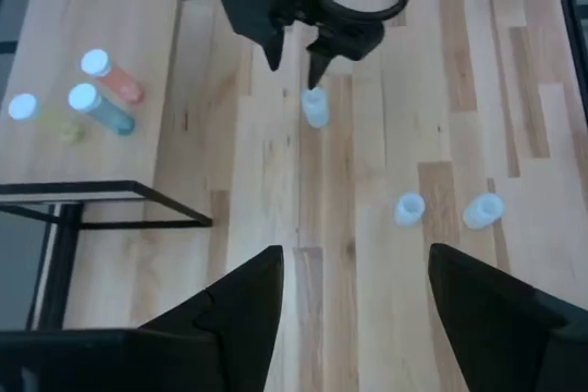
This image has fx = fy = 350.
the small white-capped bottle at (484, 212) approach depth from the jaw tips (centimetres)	28.1
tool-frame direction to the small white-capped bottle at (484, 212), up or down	down
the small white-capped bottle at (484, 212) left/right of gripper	right
